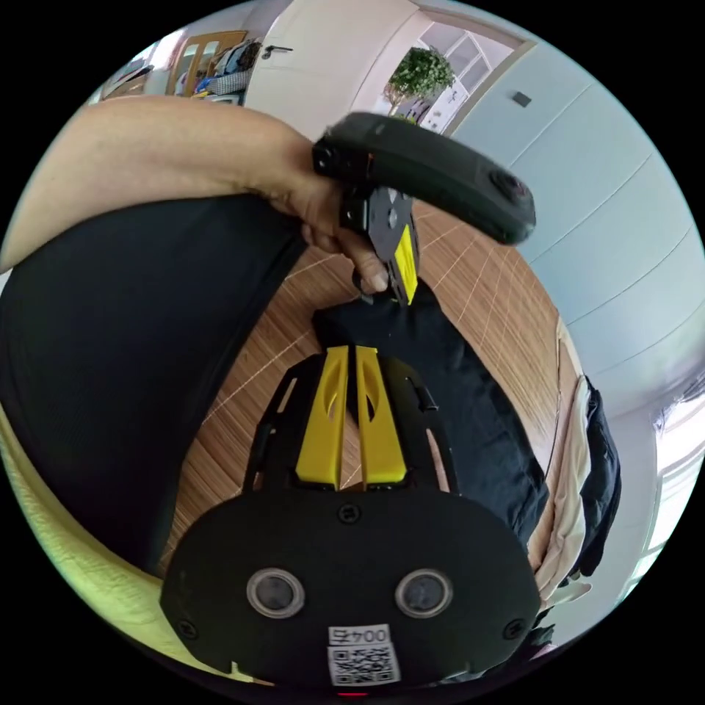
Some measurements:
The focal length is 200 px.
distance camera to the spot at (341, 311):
230mm.
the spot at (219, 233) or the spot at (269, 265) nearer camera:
The spot at (219, 233).
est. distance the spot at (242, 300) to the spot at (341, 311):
109mm.
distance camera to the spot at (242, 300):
186mm.
